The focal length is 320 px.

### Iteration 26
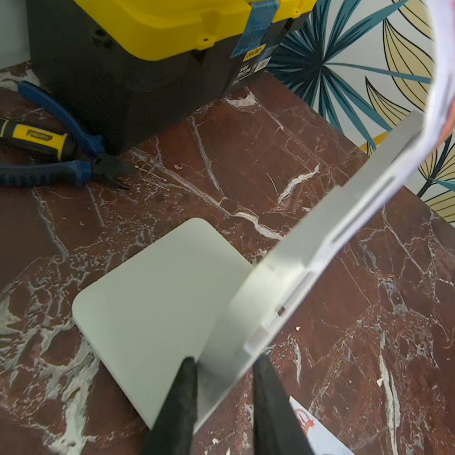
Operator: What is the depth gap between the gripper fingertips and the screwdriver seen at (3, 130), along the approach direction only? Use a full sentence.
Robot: Only counting the approach direction, the screwdriver seen at (3, 130) is forward of the fingertip plane by 210 millimetres.
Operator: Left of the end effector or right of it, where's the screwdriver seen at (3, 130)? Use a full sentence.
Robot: Measured against the claw, the screwdriver seen at (3, 130) lies left.

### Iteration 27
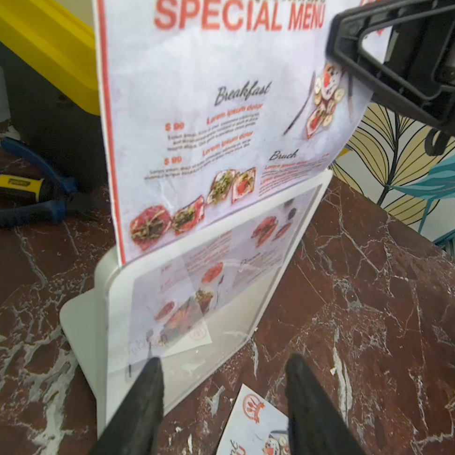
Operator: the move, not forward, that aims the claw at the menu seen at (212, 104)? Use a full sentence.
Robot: In the wrist camera view, aligning the jaws with the menu seen at (212, 104) takes a move of 4 millimetres to the left and 63 millimetres up.

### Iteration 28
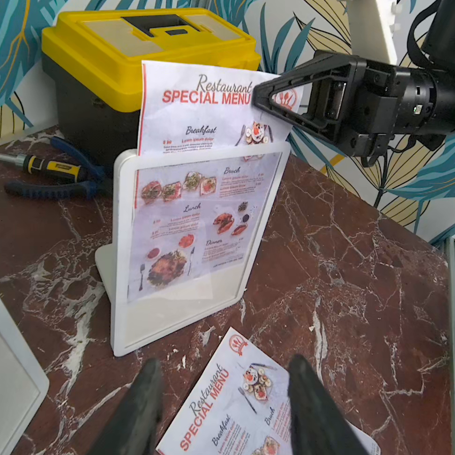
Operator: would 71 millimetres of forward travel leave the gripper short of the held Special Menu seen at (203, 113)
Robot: Yes.
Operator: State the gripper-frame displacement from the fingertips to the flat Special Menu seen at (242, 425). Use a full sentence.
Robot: For the tool tip to get to the flat Special Menu seen at (242, 425), move it 19 millimetres to the right, 262 millimetres down and 124 millimetres forward.
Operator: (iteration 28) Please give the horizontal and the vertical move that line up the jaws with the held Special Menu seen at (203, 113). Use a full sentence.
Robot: You point straight at the held Special Menu seen at (203, 113) after moving 15 millimetres to the left and 29 millimetres up.
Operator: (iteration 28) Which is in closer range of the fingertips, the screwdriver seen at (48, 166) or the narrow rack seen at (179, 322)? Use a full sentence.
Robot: Of the screwdriver seen at (48, 166) and the narrow rack seen at (179, 322), the one the claw is nearest to is the narrow rack.

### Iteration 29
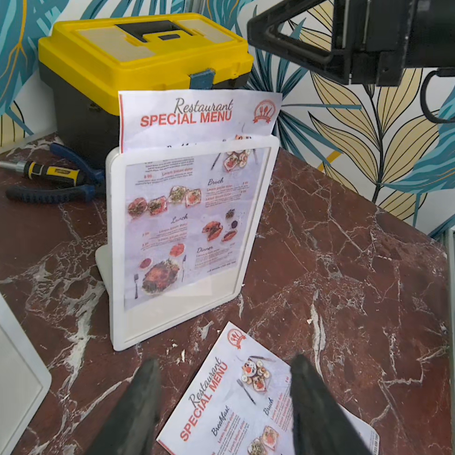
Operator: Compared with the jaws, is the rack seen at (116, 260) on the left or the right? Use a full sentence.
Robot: To reach the rack seen at (116, 260), the hand has to go left.
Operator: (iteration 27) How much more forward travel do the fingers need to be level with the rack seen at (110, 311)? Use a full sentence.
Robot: The approach depth from the fingertips to the rack seen at (110, 311) is about 31 millimetres.
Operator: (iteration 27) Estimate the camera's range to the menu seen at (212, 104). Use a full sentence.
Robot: The distance between the lens and the menu seen at (212, 104) is 112 millimetres.
